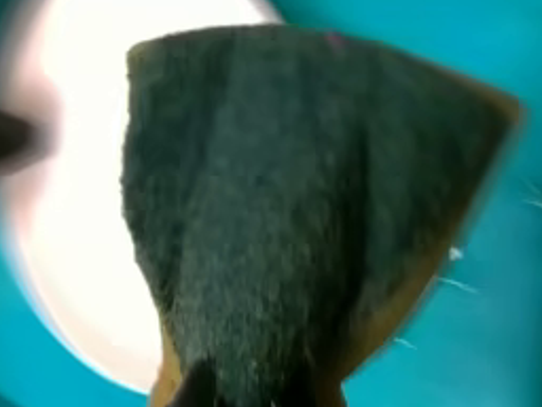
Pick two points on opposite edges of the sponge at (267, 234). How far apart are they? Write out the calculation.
Real size ≈ 4.5 cm
Edge pixels: (125, 215), (441, 259)
Apparent size = √((441 - 125)² + (259 - 215)²) = 319 px
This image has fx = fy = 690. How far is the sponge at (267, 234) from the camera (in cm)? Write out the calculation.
Depth = focal length · real size / apparent size = 690 · 4.5 / 319 = 9.7 cm
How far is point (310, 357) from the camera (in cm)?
8.4
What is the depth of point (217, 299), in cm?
8.8
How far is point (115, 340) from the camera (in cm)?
31.9
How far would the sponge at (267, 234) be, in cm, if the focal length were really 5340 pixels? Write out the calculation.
Depth = focal length · real size / apparent size = 5340 · 4.5 / 319 = 75.3 cm
